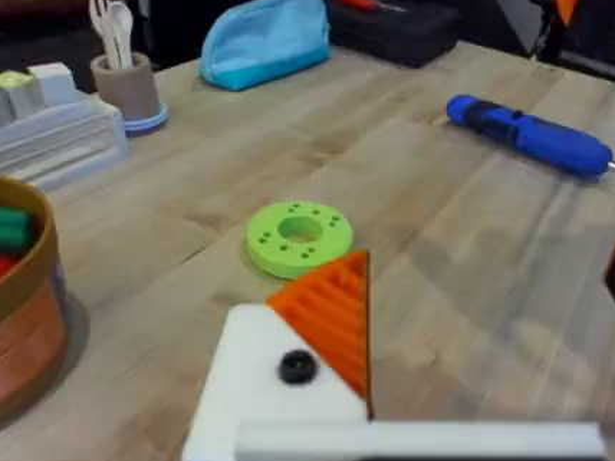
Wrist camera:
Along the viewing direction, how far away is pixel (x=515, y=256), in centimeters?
45.0 cm
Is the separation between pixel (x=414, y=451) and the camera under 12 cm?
yes
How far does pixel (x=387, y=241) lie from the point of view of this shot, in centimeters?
46.1 cm
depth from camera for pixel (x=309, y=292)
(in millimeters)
142 mm
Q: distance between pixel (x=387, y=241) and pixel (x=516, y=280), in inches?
4.5 in
